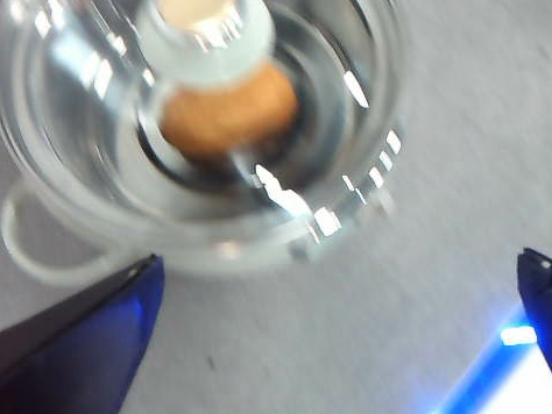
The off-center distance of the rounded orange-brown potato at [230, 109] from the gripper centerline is 0.076m left.
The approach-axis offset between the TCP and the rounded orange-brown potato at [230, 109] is 0.237m.
